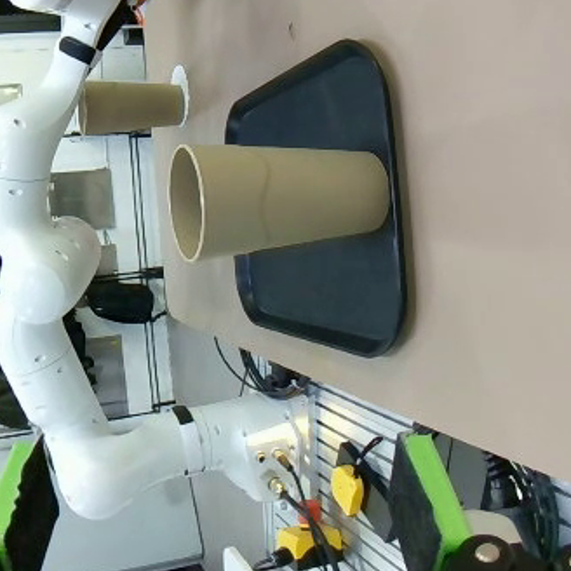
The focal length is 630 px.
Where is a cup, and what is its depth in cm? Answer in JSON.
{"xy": [242, 199], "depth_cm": 42.9}
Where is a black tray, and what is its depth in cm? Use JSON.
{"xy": [335, 291], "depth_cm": 58.2}
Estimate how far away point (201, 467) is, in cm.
98.0
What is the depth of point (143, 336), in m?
4.364
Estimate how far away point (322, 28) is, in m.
0.545
